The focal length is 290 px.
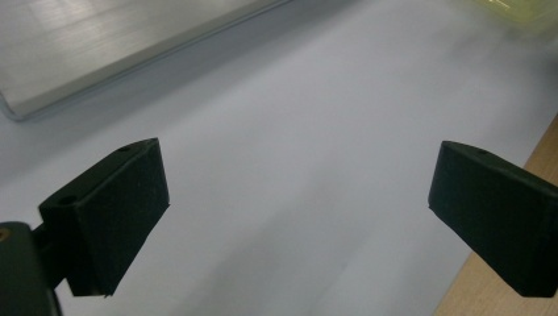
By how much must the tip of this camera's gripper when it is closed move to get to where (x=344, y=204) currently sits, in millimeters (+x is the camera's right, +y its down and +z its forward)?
(29, 26, 60)

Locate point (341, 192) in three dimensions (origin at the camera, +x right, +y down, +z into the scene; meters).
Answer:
(0.038, 0.021, 0.177)

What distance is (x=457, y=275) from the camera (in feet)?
0.499

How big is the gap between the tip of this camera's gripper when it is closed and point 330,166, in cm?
7.9

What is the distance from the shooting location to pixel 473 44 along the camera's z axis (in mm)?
280

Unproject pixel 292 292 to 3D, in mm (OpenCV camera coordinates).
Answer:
(7, 67, 142)

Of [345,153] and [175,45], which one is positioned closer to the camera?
[345,153]

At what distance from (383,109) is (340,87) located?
0.038m

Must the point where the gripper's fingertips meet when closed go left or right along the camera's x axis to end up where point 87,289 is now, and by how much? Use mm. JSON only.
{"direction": "left", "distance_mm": 53}

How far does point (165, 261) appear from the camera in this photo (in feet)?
0.480

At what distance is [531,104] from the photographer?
0.238 metres

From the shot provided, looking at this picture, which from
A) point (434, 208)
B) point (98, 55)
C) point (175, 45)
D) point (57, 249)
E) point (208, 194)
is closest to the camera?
point (57, 249)

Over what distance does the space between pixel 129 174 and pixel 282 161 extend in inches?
4.70

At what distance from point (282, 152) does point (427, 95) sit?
135 mm

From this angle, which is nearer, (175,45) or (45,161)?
(45,161)

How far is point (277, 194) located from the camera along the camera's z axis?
173 mm

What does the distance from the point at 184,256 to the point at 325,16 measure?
25.6cm

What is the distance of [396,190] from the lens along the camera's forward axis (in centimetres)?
18.1

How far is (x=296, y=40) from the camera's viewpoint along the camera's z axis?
26.1cm

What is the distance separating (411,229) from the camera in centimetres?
16.6

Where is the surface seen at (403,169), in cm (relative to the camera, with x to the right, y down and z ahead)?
(8.3, 0.7, 19.0)

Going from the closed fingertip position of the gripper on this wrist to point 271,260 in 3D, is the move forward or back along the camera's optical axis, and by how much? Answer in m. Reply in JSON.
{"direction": "forward", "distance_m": 0.039}

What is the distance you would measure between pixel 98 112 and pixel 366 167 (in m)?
0.189

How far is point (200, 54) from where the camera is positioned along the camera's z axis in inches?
9.48

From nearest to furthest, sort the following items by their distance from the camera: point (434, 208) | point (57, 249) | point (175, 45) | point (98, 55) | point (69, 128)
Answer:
point (57, 249)
point (434, 208)
point (69, 128)
point (98, 55)
point (175, 45)

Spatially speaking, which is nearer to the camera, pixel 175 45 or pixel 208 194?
pixel 208 194

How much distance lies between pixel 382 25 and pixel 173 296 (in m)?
0.292
